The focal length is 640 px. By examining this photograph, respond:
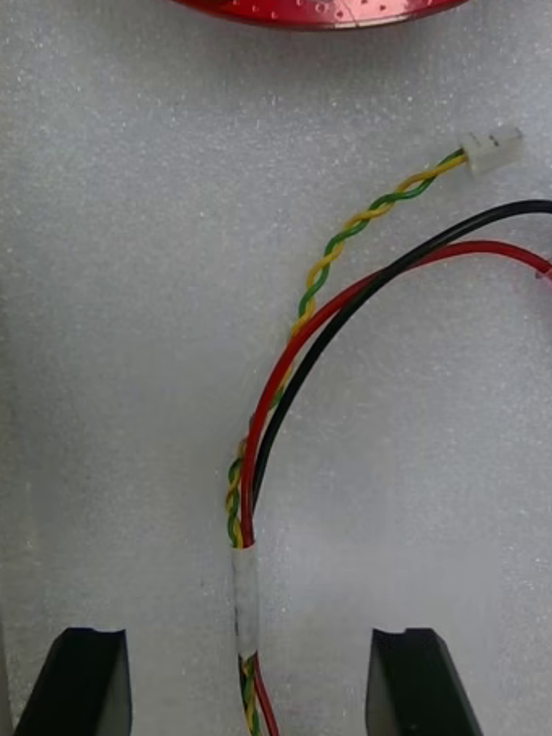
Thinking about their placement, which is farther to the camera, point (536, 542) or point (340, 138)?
point (536, 542)

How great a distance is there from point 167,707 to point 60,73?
121mm

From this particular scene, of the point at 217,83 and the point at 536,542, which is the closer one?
the point at 217,83

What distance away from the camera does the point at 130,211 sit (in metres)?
0.10

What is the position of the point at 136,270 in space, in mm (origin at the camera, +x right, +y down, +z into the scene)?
(-23, -16, 103)

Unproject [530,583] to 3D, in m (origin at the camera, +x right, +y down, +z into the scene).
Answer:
(0.048, 0.041, 0.124)

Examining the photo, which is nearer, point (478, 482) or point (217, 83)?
point (217, 83)

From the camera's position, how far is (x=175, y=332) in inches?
4.19

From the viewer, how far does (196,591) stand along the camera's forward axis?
4.86 inches

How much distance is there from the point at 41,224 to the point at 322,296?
47mm

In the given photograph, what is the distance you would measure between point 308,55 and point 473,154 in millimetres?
29

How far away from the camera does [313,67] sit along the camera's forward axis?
3.66 inches

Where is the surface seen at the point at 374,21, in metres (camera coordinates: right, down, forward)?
(0.012, -0.043, 0.078)

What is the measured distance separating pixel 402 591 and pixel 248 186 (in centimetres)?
8.0

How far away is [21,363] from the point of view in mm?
108

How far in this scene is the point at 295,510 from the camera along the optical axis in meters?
0.12

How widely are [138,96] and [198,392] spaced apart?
0.05 meters

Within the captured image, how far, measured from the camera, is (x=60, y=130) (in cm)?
9.5

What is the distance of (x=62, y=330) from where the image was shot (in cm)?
10.6

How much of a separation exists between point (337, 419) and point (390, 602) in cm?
4.0

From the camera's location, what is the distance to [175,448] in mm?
113
